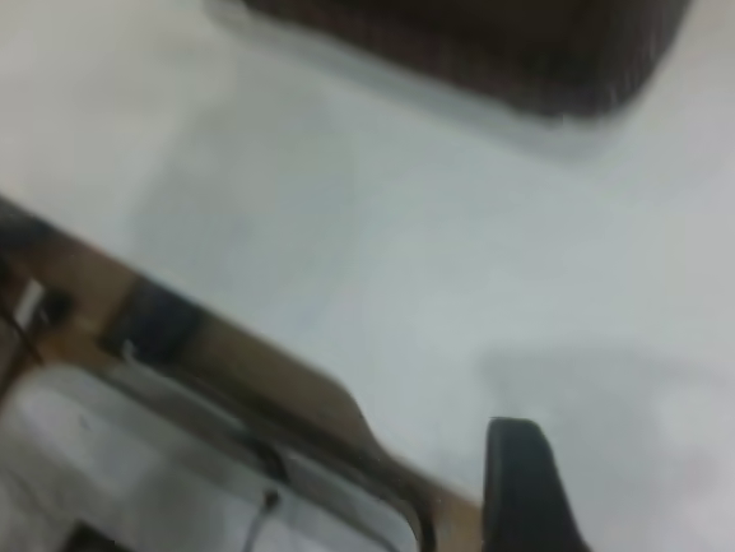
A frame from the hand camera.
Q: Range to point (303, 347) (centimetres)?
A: Looks like 54.9 centimetres.
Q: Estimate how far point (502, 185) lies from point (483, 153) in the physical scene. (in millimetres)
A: They're about 27 millimetres apart.
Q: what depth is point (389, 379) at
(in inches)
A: Depth: 21.2 inches.
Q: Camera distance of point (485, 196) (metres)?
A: Estimated at 0.546 metres.
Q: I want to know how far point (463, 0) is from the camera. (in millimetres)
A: The camera is 537 millimetres from point (463, 0).
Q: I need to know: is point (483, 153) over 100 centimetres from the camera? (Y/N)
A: N.
